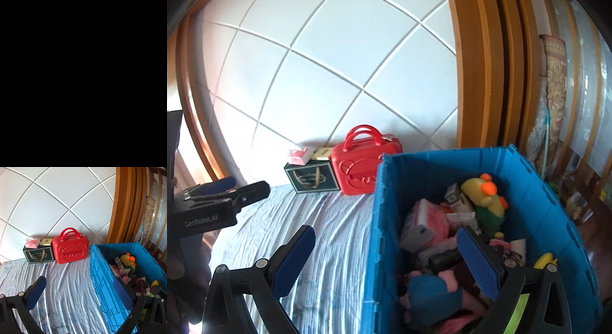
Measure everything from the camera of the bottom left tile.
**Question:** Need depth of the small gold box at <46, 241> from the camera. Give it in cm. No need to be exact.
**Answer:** 65 cm from the camera.

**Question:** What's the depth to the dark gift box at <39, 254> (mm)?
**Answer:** Depth: 639 mm.

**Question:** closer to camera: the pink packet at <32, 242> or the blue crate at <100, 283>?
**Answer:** The blue crate, I think.

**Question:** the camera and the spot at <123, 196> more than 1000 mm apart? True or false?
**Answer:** false

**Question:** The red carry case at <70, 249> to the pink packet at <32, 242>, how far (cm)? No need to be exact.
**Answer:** About 32 cm apart.

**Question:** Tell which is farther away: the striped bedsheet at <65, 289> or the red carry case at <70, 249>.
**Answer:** The red carry case lies farther out.

